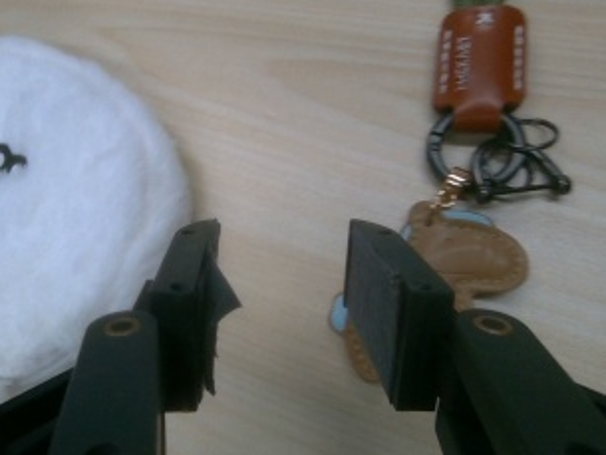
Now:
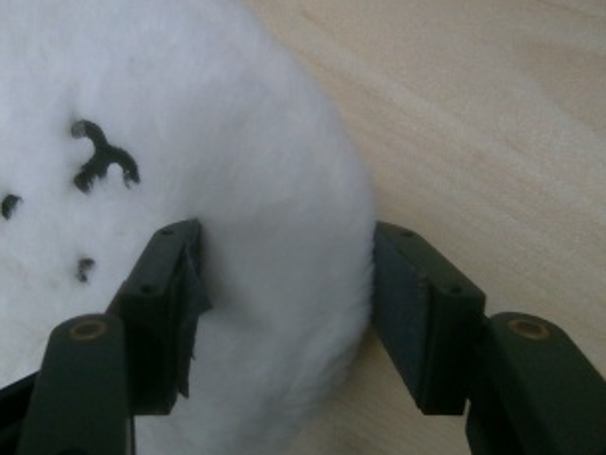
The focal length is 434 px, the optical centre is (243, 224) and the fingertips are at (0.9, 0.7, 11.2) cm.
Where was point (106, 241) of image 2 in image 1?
[5, 215]
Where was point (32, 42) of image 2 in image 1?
out of view
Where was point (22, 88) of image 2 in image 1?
out of view
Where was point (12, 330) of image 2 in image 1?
out of view
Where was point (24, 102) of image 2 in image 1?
out of view
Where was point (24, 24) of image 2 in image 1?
out of view
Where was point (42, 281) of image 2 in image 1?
out of view
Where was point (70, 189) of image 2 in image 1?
out of view
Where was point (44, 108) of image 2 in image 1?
out of view
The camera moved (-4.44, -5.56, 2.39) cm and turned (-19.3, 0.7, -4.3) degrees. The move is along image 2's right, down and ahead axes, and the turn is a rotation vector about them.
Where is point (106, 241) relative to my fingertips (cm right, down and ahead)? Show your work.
Same point in image 1: (5, 215)
Lens distortion: small
Without the rotation = (5, 215) rotated by (19.3, -0.7, 4.3) degrees = (-13, 41)
Parallax in y = 41 - 241 = -200 px
Pixels from centre = 41 - 224 = -183 px
Depth = (focal length × move down - pixels from centre × move ahead) / parallax = (434 × (-5.56) - (-183) × 2.39) / (-200) = (-2413.04 - (-437.37)) / (-200) = -1975.67 / (-200) = 9.9 cm
Right of the camera = (x - centre x) × depth / focal length = (106 - 243) × 9.9 / 434 = -3.1 cm
Down from the camera = (y - centre y) × depth / focal length = (241 - 224) × 9.9 / 434 = 0.4 cm
From the fingertips = (right, down, depth) - fingertips = (-3.1, 0.4, 9.9) - (0.9, 0.7, 11.2) = (-4.0, -0.3, -1.3) cm
Would the fingertips close on that exact spot? maybe
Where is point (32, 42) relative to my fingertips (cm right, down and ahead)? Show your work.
Same point in image 1: out of view, so can't triangulate
Depth by eye ≈ 10.2 cm
Right of the camera = (x - centre x) × depth / focal length = (32 - 243) × 10.2 / 434 = -5.0 cm
Down from the camera = (y - centre y) × depth / focal length = (42 - 224) × 10.2 / 434 = -4.3 cm
From the fingertips = (right, down, depth) - fingertips = (-5.0, -4.3, 10.2) - (0.9, 0.7, 11.2) = (-5.9, -5.0, -1.0) cm
Would the fingertips close on that exact spot? no
